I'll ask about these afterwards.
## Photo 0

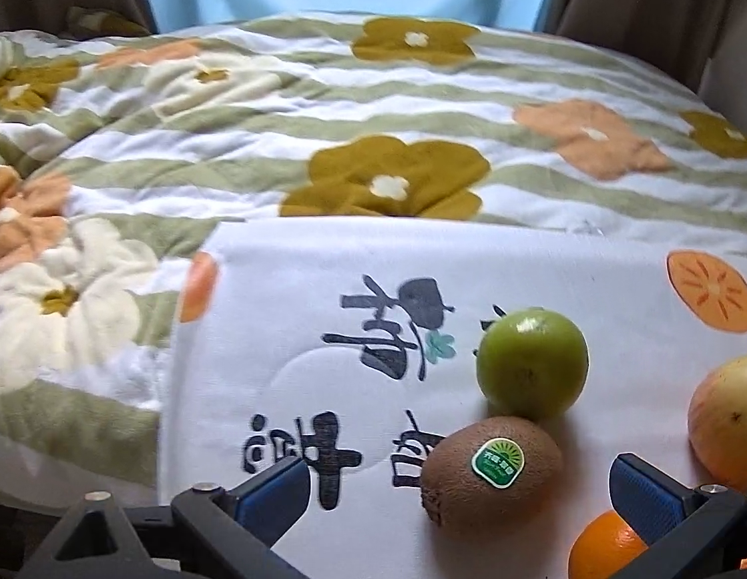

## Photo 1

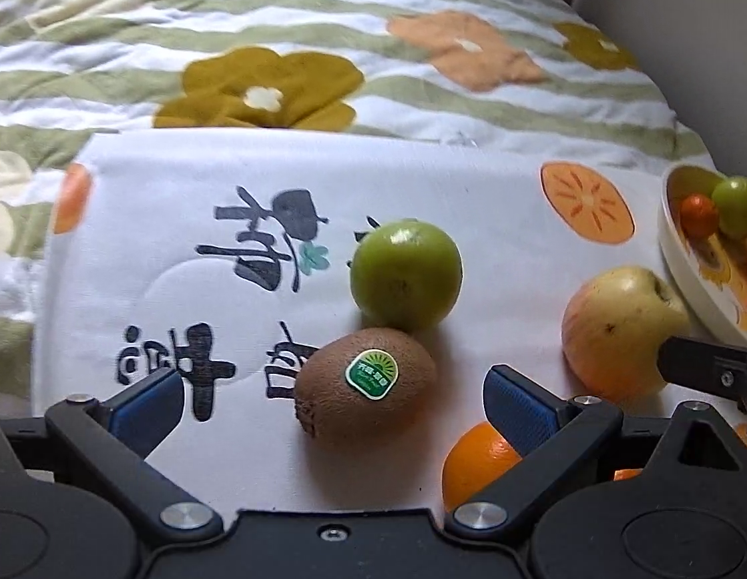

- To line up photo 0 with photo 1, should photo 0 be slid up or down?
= up
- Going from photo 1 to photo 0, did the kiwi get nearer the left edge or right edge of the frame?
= right edge
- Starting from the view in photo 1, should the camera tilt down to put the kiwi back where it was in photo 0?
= no
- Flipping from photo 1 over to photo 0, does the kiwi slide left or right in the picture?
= right
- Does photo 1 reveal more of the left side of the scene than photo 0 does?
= no
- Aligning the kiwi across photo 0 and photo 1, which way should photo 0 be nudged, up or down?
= up
